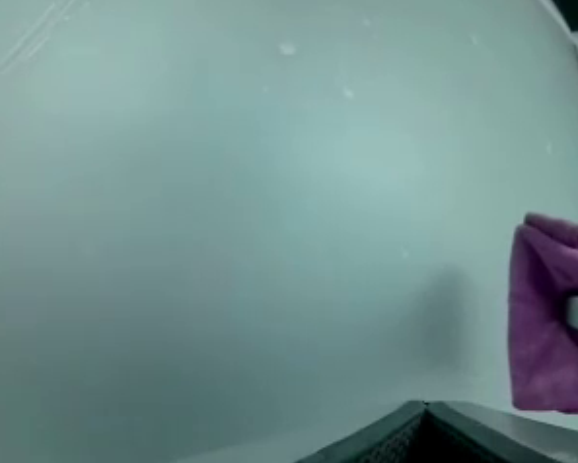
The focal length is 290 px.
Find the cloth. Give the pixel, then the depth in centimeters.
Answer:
(557, 316), 13.7 centimeters

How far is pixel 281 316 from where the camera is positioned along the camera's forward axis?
0.511 ft

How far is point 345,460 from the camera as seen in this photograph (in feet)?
0.206

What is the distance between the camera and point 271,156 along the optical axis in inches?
6.77

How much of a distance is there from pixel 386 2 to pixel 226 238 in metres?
0.251

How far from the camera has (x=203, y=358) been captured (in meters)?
0.142

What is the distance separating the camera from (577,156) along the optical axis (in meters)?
0.325

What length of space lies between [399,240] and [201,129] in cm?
13.5

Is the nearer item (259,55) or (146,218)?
(146,218)

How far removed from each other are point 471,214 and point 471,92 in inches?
5.46

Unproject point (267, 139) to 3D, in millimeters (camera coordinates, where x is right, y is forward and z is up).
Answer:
(-14, 174, 52)

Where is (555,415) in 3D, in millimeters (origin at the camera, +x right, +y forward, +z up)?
(278, 197, -213)

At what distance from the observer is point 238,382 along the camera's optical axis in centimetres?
14.3

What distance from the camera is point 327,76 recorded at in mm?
194

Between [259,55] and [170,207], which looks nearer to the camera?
[170,207]

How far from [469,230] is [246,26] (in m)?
0.221

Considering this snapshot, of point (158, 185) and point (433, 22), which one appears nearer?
point (158, 185)

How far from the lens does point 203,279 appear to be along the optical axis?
150 mm
